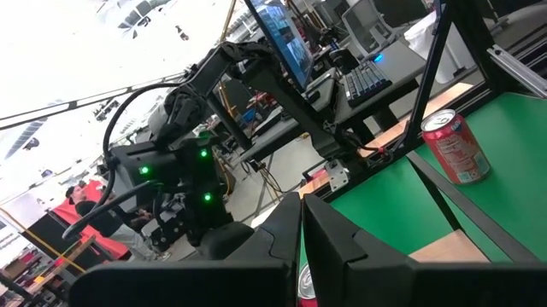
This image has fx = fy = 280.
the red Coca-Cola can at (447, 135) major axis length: 0.130 meters
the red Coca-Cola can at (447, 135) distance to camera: 0.431 meters
